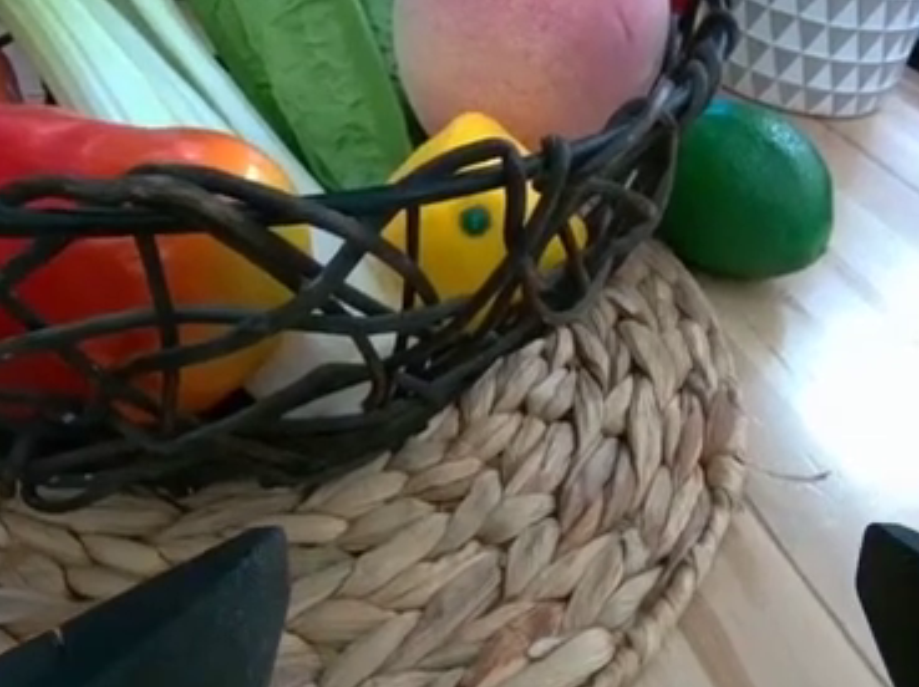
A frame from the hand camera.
**Say how far the tool tip is from the lime at pixel x=748, y=190.**
roughly 233 mm

